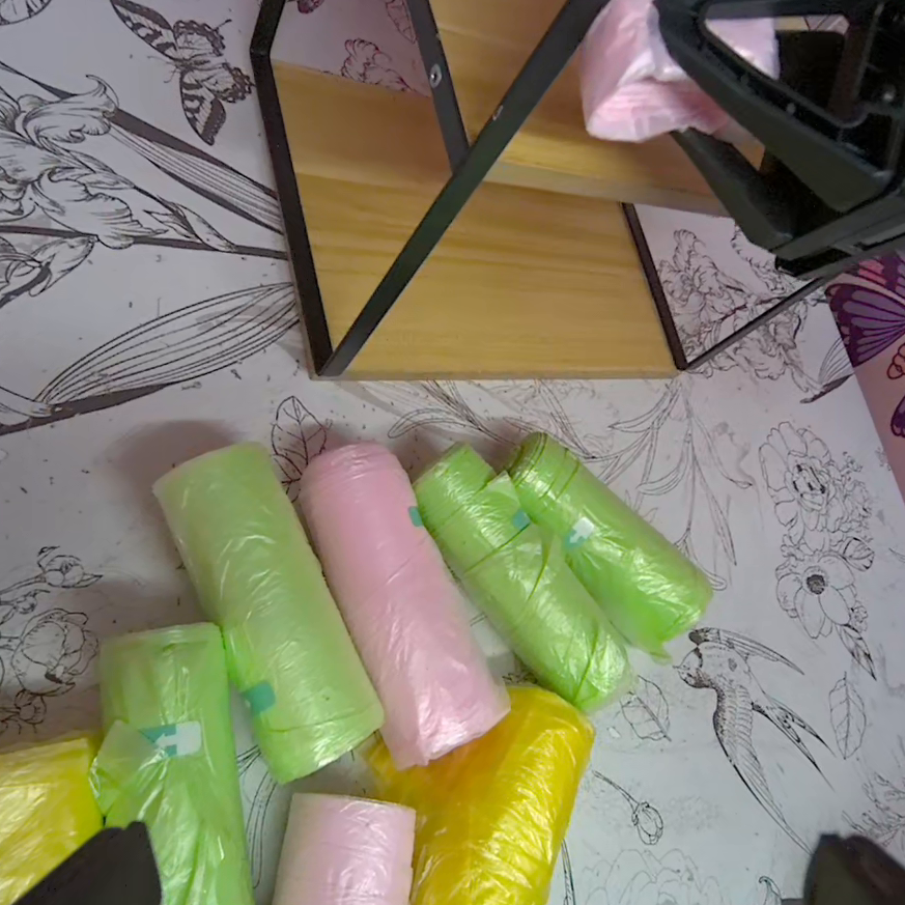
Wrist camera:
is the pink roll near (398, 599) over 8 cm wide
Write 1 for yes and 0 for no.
0

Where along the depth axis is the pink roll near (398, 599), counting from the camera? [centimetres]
31.8 cm.

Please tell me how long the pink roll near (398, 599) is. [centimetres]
14.0 cm.

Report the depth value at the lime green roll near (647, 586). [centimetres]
39.7 cm.

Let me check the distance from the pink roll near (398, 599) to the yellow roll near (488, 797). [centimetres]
9.2 cm.

